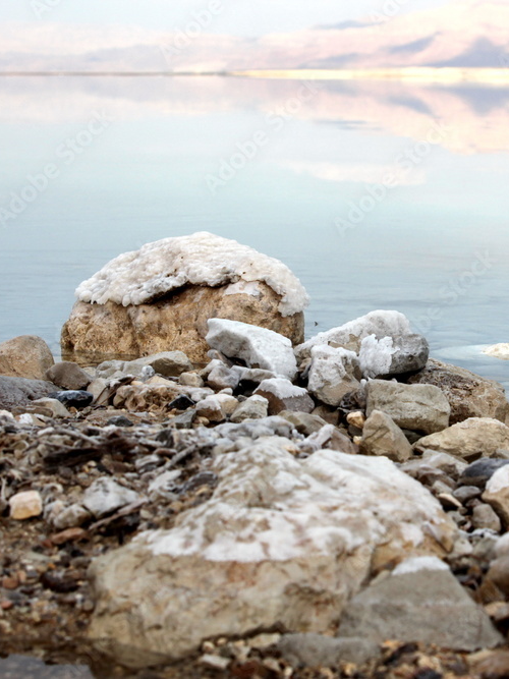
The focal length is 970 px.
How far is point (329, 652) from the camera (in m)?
3.566
